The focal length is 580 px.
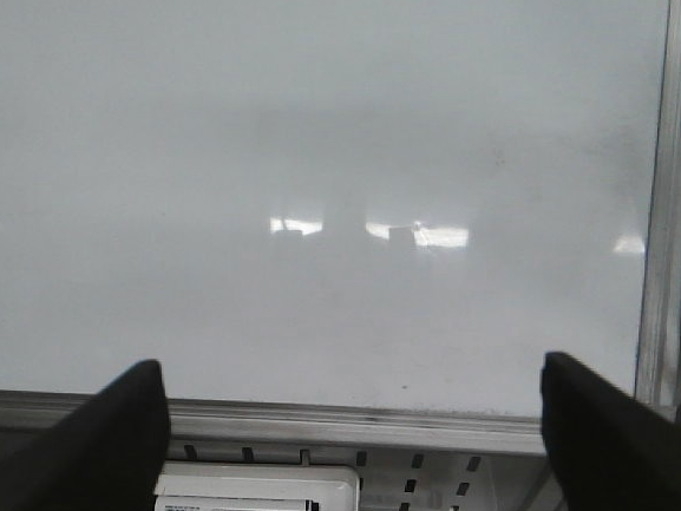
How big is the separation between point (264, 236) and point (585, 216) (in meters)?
0.158

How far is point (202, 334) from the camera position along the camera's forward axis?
0.954ft

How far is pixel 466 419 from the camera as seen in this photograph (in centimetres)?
29.5

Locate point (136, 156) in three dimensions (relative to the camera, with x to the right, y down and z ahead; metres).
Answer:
(-0.098, -0.048, 0.280)

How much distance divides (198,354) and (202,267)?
44mm

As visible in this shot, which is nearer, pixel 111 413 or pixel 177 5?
pixel 111 413

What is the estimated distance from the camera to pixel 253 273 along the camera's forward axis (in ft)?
0.942

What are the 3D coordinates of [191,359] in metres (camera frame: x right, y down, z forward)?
(-0.074, 0.052, 0.292)

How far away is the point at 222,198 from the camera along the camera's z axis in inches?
11.12

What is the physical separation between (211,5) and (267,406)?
195 millimetres

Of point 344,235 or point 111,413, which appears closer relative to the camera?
point 111,413

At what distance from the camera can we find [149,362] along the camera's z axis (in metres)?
0.110

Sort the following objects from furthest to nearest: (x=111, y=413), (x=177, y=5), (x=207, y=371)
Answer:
(x=207, y=371) → (x=177, y=5) → (x=111, y=413)

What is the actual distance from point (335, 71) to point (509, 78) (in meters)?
0.083

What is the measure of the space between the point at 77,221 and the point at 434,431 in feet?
0.669

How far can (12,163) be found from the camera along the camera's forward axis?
0.281m

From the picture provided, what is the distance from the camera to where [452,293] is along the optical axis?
288mm

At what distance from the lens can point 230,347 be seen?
0.957 ft

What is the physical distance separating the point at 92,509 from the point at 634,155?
27.6 cm

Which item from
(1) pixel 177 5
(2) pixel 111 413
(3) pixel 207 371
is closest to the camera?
(2) pixel 111 413

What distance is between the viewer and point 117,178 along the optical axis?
28.1 centimetres

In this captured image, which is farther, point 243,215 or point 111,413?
point 243,215

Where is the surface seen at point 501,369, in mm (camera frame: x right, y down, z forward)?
(81, 58, 292)
